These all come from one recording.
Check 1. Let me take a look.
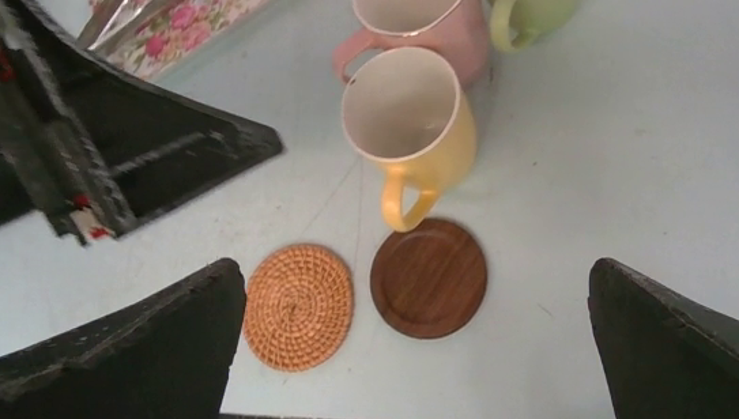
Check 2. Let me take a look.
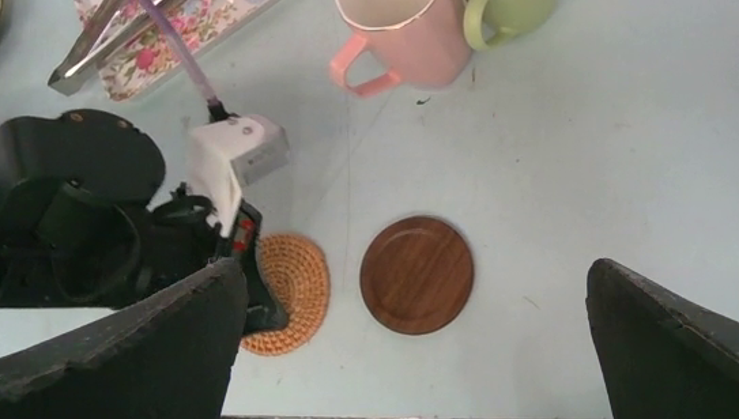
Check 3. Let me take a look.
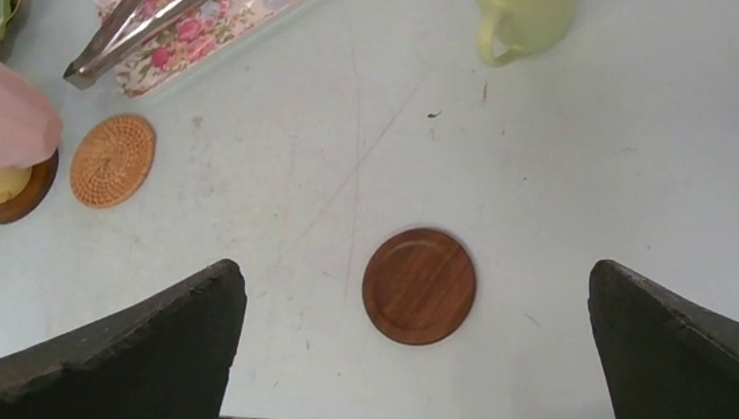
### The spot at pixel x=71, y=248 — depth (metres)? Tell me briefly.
0.590 m.

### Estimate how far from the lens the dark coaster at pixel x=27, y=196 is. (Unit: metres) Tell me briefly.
The depth is 0.620 m.

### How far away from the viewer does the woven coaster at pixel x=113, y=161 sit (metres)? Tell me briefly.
Around 0.604 m.

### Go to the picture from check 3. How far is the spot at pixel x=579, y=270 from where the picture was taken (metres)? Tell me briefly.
Around 0.415 m.

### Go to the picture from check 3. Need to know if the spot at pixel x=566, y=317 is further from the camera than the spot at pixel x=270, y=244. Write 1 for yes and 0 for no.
0

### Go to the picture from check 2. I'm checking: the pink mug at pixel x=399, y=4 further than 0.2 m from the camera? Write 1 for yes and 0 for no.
1

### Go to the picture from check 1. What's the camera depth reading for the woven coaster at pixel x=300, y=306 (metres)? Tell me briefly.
About 0.468 m.

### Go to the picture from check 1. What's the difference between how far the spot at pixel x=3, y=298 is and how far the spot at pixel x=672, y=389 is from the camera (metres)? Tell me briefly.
Looks like 0.496 m.

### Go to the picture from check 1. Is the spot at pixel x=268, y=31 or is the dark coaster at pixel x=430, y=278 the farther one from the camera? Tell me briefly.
It would be the spot at pixel x=268, y=31.

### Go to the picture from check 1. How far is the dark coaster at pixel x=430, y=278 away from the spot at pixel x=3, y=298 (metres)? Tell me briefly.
About 0.430 m, straight-line.

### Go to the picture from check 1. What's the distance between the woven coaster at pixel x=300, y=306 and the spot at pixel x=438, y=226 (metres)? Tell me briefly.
Looks like 0.127 m.

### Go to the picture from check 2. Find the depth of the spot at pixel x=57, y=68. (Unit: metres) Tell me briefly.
The spot at pixel x=57, y=68 sits about 0.624 m away.

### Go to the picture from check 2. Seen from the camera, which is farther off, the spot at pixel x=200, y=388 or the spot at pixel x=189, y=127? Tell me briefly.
Looks like the spot at pixel x=189, y=127.

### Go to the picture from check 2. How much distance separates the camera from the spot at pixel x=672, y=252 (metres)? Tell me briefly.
0.387 m from the camera.

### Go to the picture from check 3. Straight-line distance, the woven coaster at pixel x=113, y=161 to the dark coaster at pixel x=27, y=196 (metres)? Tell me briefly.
I get 0.100 m.

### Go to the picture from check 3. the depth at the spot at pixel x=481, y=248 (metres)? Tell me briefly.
The depth is 0.446 m.

